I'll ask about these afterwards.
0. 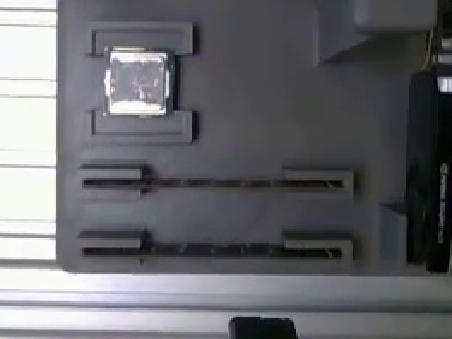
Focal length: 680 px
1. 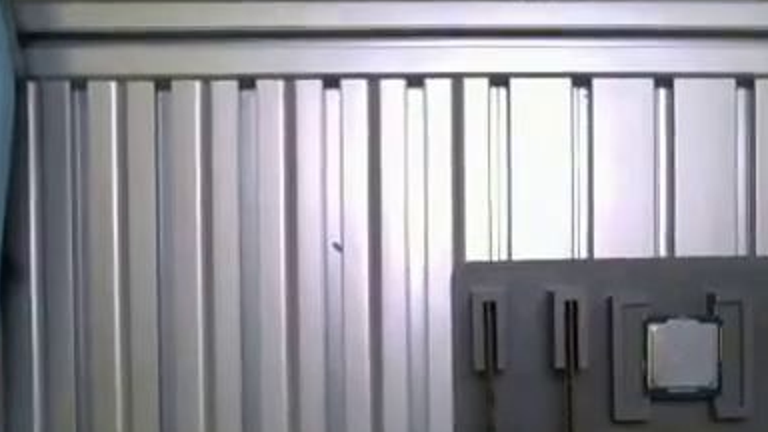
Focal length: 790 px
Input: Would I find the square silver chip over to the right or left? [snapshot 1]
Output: right
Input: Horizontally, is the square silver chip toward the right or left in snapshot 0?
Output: left
